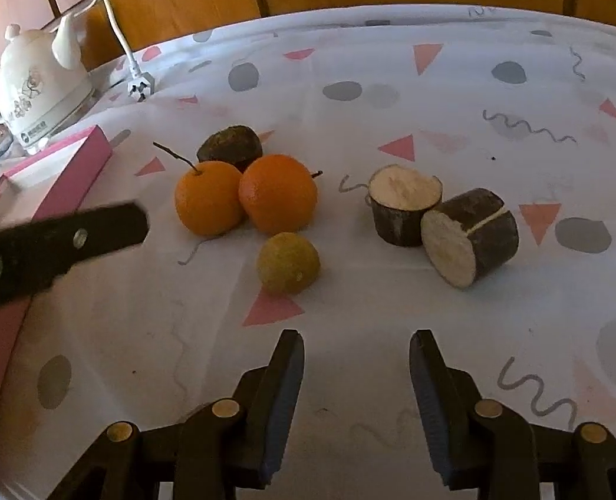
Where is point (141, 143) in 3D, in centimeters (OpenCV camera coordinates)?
(-14.9, -9.1, 28.6)

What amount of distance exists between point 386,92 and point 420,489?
25.6cm

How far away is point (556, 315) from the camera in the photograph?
0.395 ft

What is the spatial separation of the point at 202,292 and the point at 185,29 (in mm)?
444

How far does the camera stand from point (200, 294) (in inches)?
6.65

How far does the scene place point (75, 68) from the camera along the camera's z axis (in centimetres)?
39.4

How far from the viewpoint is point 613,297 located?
0.379 ft

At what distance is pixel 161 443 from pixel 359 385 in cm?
7.6

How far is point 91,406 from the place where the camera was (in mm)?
138

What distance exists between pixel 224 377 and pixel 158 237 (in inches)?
4.01

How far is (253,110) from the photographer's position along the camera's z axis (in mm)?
277

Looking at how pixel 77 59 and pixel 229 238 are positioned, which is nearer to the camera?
pixel 229 238

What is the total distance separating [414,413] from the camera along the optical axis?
0.372 ft

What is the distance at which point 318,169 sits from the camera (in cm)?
21.3

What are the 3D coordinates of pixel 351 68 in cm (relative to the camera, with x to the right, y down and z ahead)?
(3.2, -15.1, 27.3)

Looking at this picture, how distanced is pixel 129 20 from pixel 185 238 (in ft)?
1.512

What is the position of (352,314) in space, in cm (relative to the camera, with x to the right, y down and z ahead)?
(1.8, 2.6, 14.6)

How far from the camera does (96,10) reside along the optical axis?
41.0 centimetres

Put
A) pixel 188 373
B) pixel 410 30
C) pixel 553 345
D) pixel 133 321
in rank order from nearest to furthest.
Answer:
pixel 553 345, pixel 188 373, pixel 133 321, pixel 410 30

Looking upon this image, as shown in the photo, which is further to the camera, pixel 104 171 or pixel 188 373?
pixel 104 171

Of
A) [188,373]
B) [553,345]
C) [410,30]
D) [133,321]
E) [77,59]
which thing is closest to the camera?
[553,345]

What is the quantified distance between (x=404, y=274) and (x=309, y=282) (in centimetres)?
4.1

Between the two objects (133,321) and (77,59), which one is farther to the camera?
(77,59)
